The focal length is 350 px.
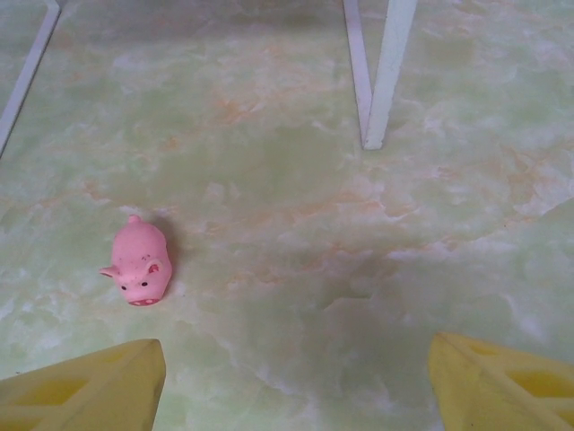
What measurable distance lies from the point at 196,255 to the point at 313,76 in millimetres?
165

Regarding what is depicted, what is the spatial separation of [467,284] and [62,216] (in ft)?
0.86

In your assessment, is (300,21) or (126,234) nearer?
(126,234)

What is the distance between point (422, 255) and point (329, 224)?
0.191ft

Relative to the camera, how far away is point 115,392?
0.236 ft

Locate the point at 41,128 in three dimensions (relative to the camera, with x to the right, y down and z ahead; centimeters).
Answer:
(-19.5, -6.9, 27.2)

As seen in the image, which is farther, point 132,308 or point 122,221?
point 122,221

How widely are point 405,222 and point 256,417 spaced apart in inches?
5.41

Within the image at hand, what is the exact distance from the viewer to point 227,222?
224 mm

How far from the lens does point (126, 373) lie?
2.99 inches

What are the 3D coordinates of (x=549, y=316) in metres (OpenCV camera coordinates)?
(0.139, 0.054, 0.185)

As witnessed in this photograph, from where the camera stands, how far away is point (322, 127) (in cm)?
25.2

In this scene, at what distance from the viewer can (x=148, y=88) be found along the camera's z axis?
0.927 ft

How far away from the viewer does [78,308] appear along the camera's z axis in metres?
0.21

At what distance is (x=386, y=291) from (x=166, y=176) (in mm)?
164

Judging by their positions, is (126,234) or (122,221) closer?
(126,234)

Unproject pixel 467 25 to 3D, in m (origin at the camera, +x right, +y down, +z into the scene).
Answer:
(0.148, -0.158, 0.287)

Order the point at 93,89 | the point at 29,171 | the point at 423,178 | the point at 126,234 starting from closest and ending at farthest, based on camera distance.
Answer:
the point at 126,234
the point at 423,178
the point at 29,171
the point at 93,89

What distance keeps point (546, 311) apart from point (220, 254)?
18.6cm

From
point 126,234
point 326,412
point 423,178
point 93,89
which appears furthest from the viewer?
point 93,89

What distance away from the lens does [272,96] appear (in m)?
0.27

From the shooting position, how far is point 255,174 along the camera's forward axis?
238 millimetres

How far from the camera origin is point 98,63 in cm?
30.1
